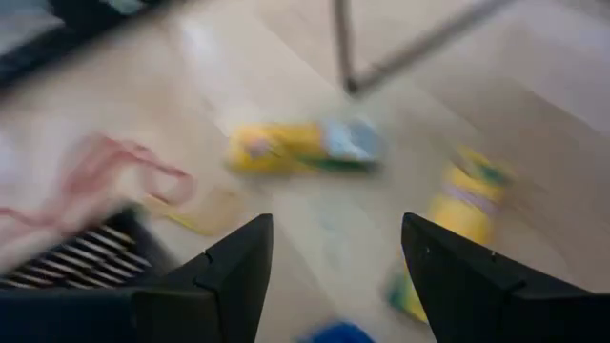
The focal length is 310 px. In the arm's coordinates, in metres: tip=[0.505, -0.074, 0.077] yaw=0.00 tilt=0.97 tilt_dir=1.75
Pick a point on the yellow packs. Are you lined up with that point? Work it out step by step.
Yellow packs: pixel (304, 148)
Where the gripper would land if lowered vertically: (359, 278)
Error right in the picture ≈ -0.024 m
Error up in the picture ≈ 0.073 m
Picture right, in the arm's axes = (cos(yaw), sin(yaw)) = (cos(0.00), sin(0.00)) = (1.000, 0.000)
Picture up, in the arm's axes = (-sin(yaw), cos(yaw)) = (0.000, 1.000)
Move = error right × picture right + error up × picture up = -0.024 × (1.000, 0.000) + 0.073 × (0.000, 1.000) = (-0.024, 0.073) m
Goal = tip + move = (0.505, -0.074) + (-0.024, 0.073) = (0.481, -0.001) m
Distance to move = √((-0.024)² + 0.073²) = 0.077 m
Lined up (within 0.02 m)? 0.077 ≥ 0.02, so no
